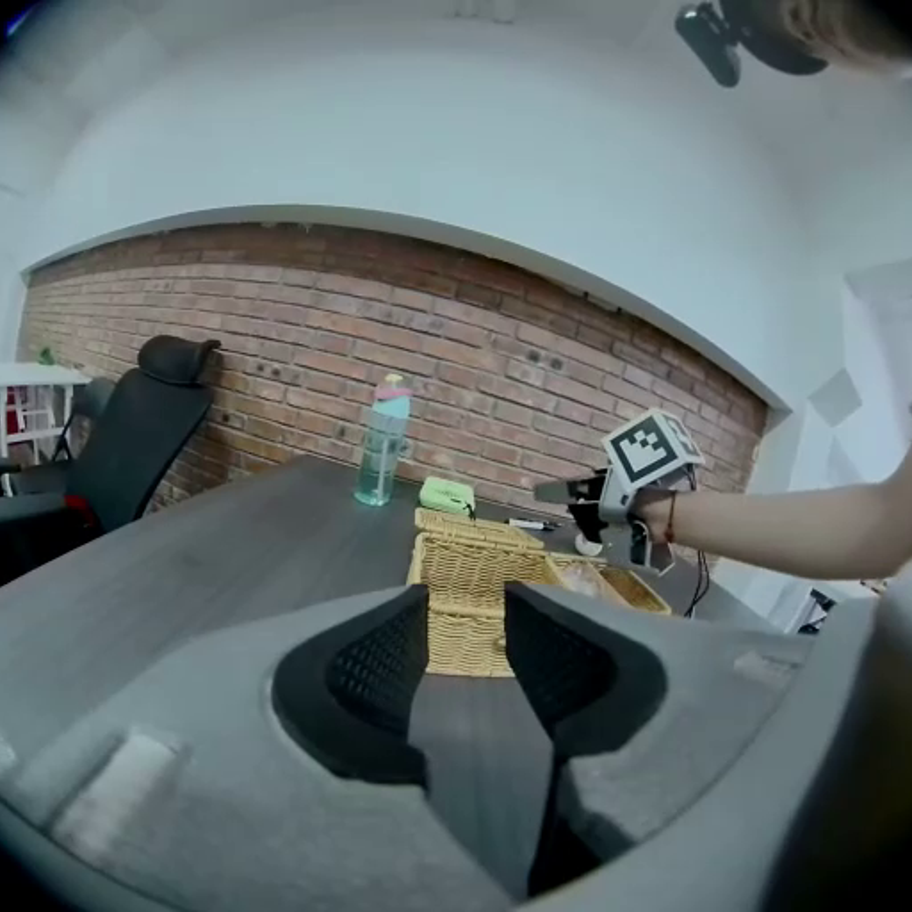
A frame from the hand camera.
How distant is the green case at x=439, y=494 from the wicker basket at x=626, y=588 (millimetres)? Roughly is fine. 445 millimeters
